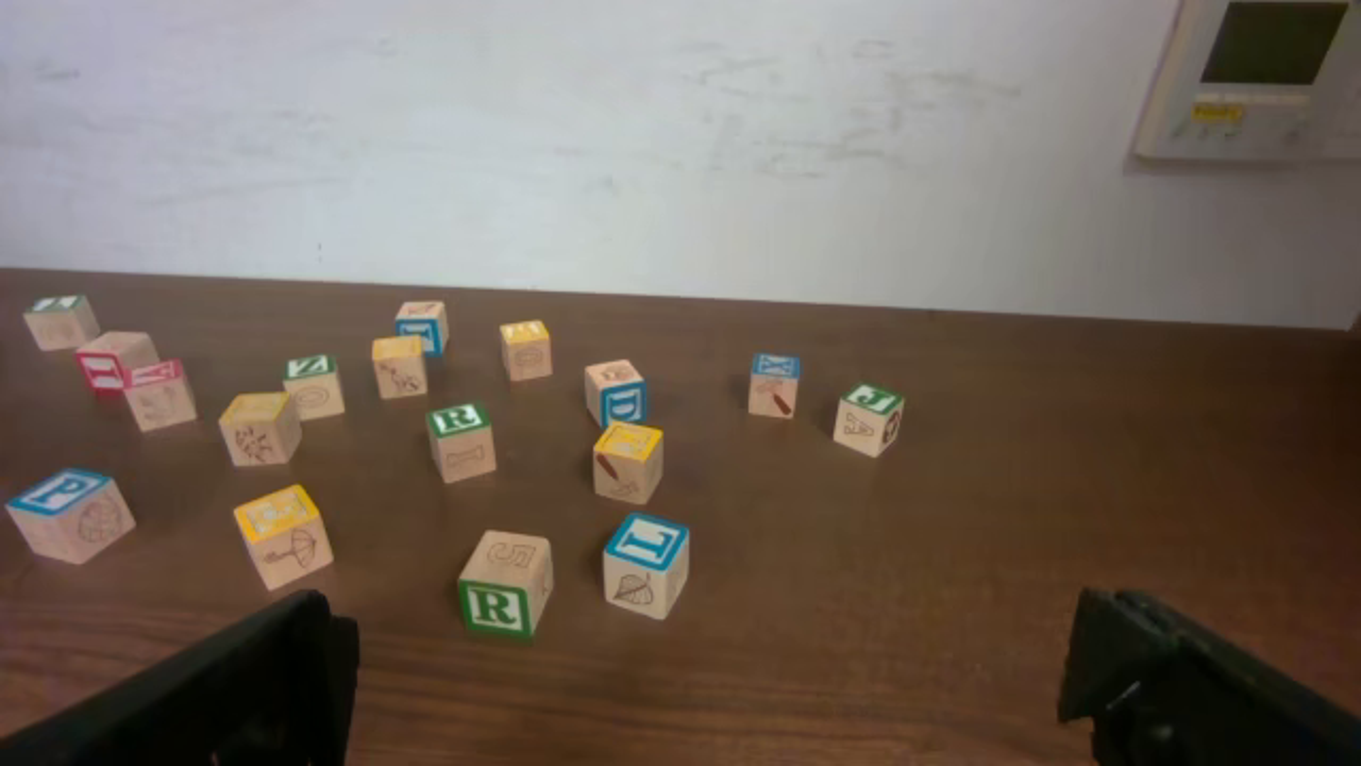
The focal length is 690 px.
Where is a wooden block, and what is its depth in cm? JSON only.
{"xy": [73, 518], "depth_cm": 32.2}
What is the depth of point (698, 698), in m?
0.274
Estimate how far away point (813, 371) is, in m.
0.515
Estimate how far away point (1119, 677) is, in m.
0.080
